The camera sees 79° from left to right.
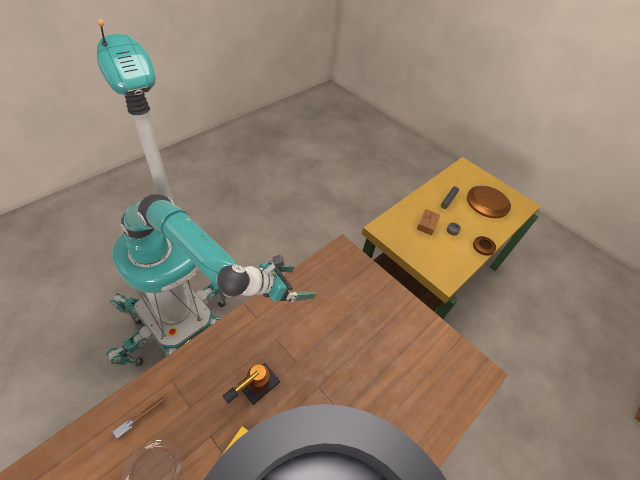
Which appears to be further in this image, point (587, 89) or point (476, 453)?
point (587, 89)

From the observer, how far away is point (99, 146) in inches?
114.82

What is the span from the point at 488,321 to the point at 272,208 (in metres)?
1.729

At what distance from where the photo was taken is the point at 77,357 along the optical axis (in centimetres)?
215.9

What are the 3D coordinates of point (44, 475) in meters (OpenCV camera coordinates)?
(-0.820, 0.701, 1.153)

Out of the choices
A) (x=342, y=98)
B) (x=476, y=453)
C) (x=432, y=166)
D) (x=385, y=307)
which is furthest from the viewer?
(x=342, y=98)

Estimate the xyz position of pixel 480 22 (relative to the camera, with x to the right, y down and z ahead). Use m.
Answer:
(1.188, -1.609, 2.866)

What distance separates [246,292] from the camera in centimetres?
99.0

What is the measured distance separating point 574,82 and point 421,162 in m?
1.259

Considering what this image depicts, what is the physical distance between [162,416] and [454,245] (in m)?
1.602

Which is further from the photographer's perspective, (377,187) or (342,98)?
(342,98)

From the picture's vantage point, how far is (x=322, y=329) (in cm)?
153.1

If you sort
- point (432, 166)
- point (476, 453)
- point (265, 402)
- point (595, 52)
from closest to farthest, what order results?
point (265, 402), point (476, 453), point (595, 52), point (432, 166)

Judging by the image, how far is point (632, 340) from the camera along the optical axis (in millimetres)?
2558

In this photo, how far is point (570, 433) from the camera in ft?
7.047

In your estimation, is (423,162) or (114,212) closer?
(114,212)

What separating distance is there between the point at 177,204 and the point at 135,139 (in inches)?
26.71

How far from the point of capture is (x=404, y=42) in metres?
3.405

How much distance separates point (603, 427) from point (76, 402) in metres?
2.879

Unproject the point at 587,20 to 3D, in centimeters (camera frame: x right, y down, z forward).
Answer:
(166.1, -136.3, 240.6)

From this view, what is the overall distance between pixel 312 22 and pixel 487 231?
263.9 cm

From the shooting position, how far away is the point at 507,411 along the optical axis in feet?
7.190

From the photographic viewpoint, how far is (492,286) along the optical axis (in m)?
2.728
